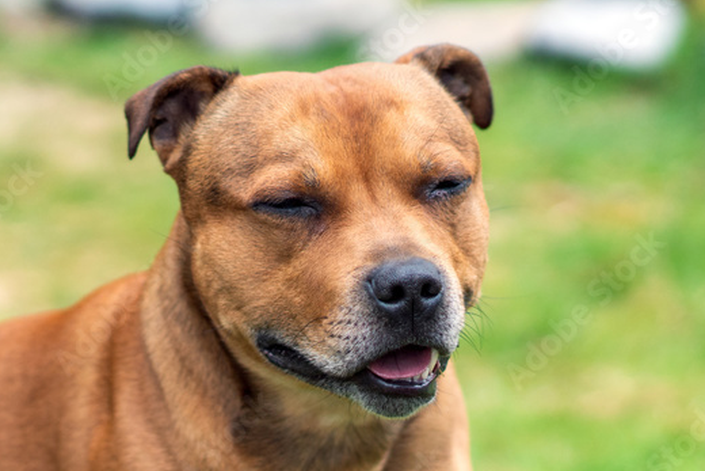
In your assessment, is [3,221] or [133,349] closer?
[133,349]

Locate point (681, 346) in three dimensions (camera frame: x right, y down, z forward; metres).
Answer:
(1.69, 0.58, 7.25)

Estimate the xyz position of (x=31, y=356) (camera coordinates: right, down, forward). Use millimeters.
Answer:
(-842, 317, 3582)

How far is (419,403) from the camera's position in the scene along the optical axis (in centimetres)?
297

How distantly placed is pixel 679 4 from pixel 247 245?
27.1ft

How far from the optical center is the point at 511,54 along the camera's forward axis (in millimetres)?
10250

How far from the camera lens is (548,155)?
363 inches

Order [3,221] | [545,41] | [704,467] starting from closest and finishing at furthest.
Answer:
[704,467] < [3,221] < [545,41]

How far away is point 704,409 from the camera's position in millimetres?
6703

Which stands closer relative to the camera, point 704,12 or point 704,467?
point 704,467

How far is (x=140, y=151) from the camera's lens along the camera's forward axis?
909 centimetres

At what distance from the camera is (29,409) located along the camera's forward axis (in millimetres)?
3522

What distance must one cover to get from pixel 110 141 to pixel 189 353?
6.43 m

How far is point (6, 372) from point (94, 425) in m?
0.39

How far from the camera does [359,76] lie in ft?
10.5

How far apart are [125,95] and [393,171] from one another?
7021 mm

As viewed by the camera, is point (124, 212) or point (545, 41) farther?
point (545, 41)

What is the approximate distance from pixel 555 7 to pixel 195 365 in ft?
25.4

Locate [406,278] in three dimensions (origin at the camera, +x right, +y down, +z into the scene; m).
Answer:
(0.11, 0.09, 2.81)

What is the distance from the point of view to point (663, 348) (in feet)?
23.8

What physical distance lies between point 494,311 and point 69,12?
501 cm

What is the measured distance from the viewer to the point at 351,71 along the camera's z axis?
3.22 meters

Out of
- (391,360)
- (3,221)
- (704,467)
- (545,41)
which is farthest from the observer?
(545,41)
